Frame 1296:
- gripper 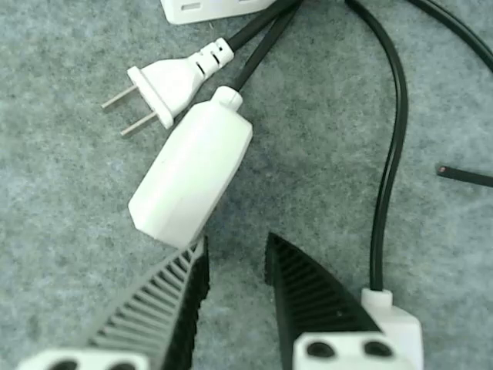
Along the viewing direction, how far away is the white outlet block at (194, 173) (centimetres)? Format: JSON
{"value_cm": 11.0}
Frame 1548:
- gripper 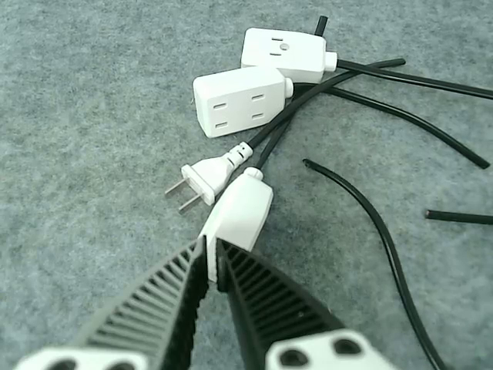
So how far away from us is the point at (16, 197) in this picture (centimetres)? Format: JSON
{"value_cm": 17.8}
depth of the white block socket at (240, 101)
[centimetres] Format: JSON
{"value_cm": 18.4}
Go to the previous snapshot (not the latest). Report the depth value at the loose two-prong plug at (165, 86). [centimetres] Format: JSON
{"value_cm": 12.3}
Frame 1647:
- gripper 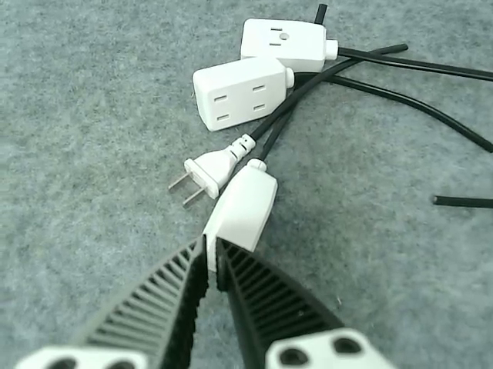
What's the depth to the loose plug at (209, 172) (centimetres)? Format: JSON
{"value_cm": 17.3}
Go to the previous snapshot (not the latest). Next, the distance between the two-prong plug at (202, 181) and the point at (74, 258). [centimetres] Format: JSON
{"value_cm": 7.3}
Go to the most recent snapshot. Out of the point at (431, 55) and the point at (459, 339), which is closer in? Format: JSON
{"value": "point at (459, 339)"}
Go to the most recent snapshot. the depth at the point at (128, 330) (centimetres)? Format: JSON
{"value_cm": 8.3}
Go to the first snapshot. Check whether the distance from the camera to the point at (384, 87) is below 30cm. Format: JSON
{"value": true}
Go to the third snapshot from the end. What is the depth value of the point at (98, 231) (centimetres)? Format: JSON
{"value_cm": 14.2}
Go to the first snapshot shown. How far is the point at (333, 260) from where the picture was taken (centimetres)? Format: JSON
{"value_cm": 15.7}
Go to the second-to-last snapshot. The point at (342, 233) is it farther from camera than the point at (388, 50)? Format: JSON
{"value": false}
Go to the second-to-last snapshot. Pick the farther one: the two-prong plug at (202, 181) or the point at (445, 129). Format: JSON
{"value": "point at (445, 129)"}
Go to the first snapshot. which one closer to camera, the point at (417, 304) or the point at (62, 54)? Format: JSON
{"value": "point at (62, 54)"}
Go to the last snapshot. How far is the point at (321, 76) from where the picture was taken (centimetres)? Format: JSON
{"value_cm": 19.8}
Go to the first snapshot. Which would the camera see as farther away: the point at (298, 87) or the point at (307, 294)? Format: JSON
{"value": "point at (298, 87)"}
